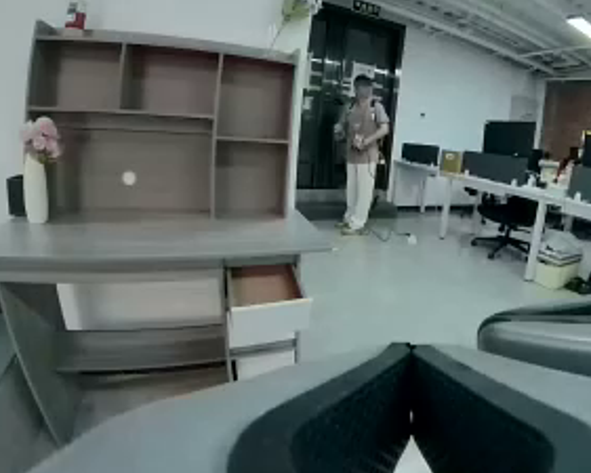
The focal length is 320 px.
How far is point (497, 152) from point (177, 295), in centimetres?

approximately 271.0 cm

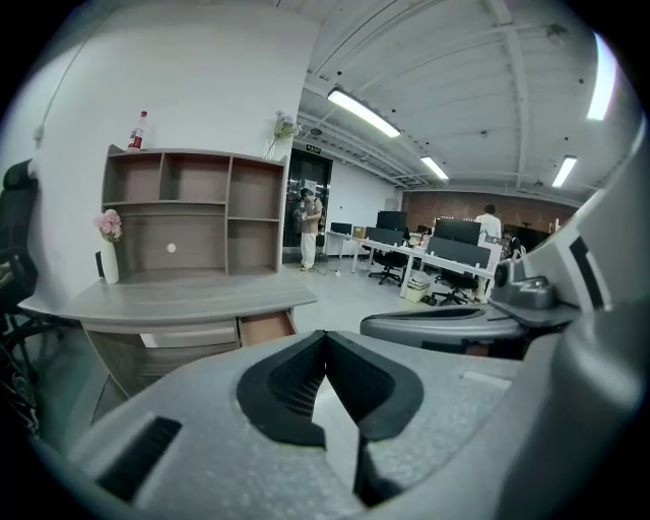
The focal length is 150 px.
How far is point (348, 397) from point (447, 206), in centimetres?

approximately 552.9 cm

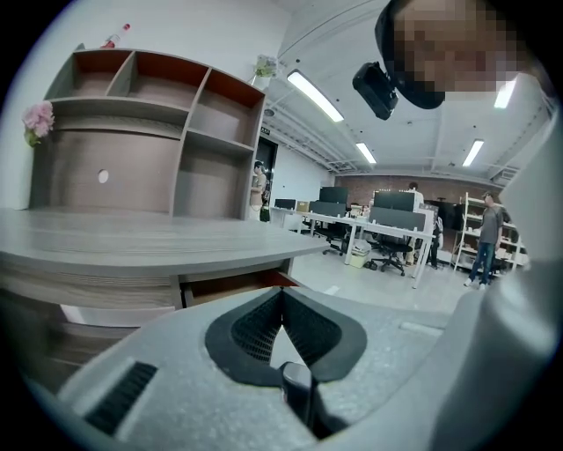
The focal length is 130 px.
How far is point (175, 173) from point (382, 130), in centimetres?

approximately 376.6 cm

